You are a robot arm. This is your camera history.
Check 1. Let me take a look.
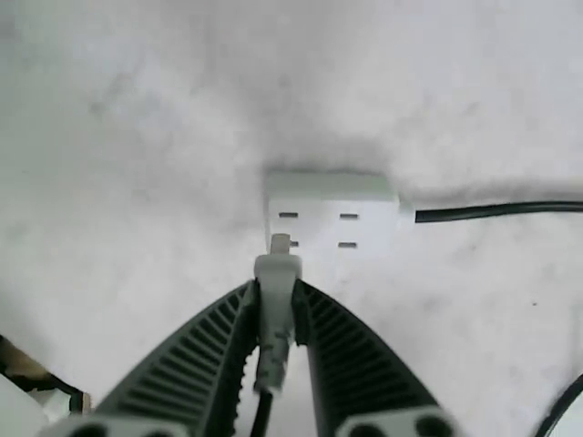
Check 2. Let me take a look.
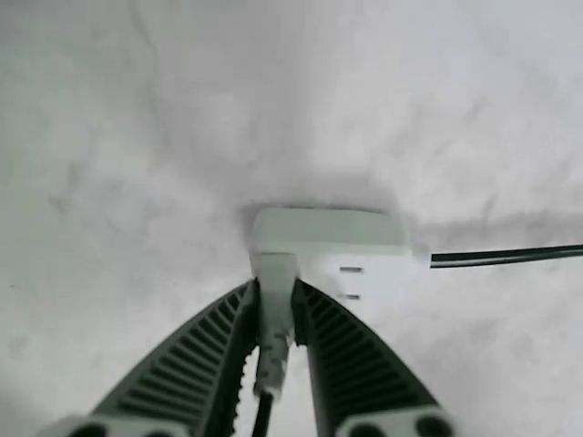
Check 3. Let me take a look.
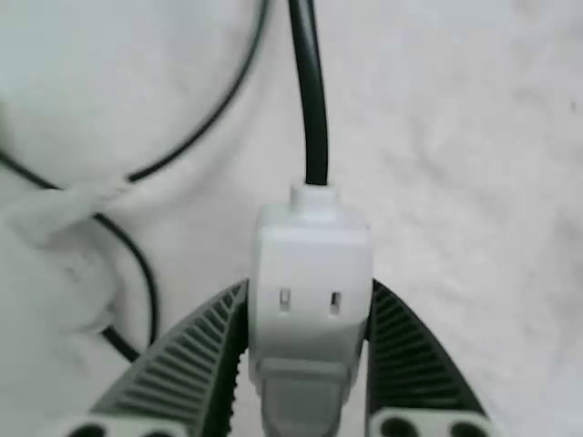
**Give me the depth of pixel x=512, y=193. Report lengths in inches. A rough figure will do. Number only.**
6

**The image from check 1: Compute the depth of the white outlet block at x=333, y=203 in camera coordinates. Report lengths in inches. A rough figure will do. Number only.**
6

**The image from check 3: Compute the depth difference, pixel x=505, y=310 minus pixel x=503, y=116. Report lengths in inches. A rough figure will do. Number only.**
1

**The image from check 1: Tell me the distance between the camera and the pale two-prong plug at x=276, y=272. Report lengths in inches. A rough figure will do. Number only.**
5

